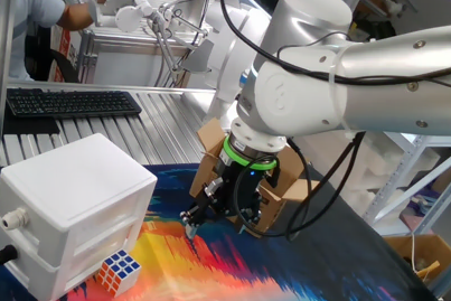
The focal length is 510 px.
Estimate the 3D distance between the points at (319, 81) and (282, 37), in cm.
17.5
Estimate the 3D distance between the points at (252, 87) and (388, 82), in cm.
28.5
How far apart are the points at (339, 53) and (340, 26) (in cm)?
12.6
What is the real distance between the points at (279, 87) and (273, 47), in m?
0.154
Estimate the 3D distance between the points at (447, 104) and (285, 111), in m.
0.165
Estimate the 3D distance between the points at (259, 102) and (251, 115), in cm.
16.0
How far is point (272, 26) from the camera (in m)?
0.688
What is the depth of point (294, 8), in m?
0.648
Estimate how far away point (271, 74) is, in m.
0.558
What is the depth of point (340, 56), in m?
0.504
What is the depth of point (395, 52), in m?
0.460
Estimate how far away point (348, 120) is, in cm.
50.7
